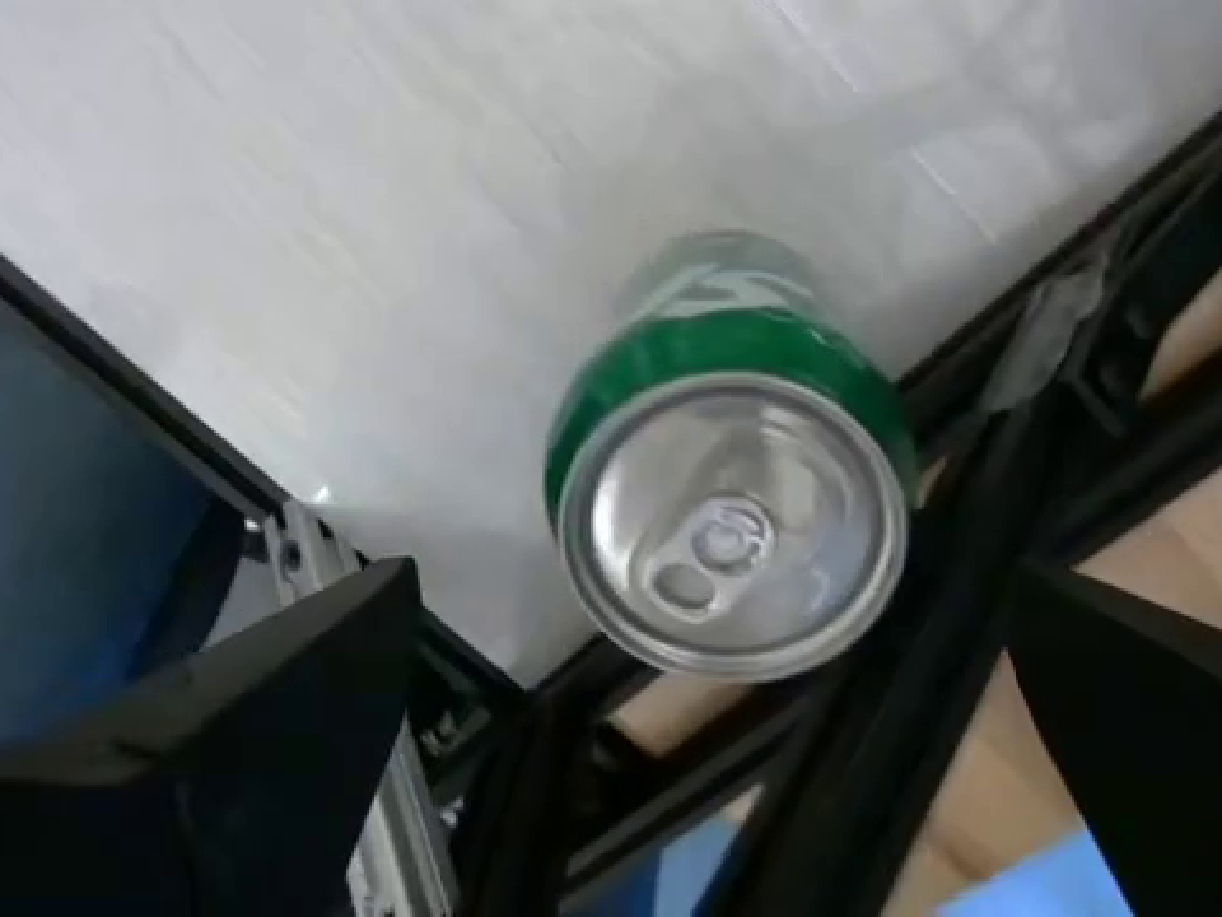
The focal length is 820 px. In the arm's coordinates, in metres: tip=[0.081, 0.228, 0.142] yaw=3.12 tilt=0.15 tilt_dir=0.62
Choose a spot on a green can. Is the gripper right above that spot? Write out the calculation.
Green can: pixel (742, 497)
Where the gripper would land: (723, 512)
Error right in the picture ≈ 0.003 m
Error up in the picture ≈ 0.002 m
Picture right, in the arm's axes = (cos(yaw), sin(yaw)) = (cos(3.12), sin(3.12)) = (-1.000, 0.022)
Picture up, in the arm's axes = (-sin(yaw), cos(yaw)) = (-0.022, -1.000)
Move = error right * picture right + error up * picture up = 0.003 * (-1.000, 0.022) + 0.002 * (-0.022, -1.000) = (-0.003, -0.002) m
Target = tip + move = (0.081, 0.228) + (-0.003, -0.002) = (0.078, 0.226) m
Distance to move = sqrt((-0.003)^2 + (-0.002)^2) = 0.004 m
Lined up (within 0.02 m)? 0.004 < 0.02, so yes
